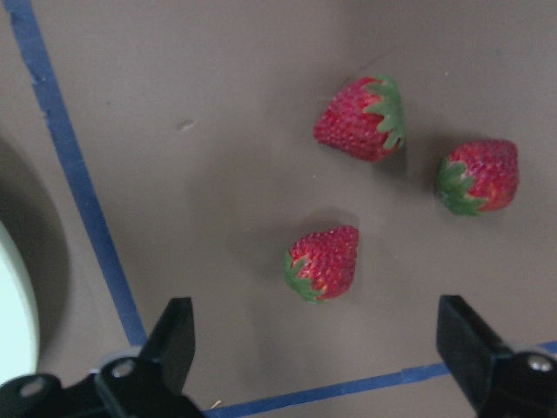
**Question:** Estimate the left/right move needed to align the gripper with the green leafy cap near x=389, y=108.
**Answer:** Probably 2.6 centimetres to the right.

**Question:** How far away from the viewer does the green leafy cap near x=389, y=108 sit?
**Answer:** 14.6 centimetres, roughly.

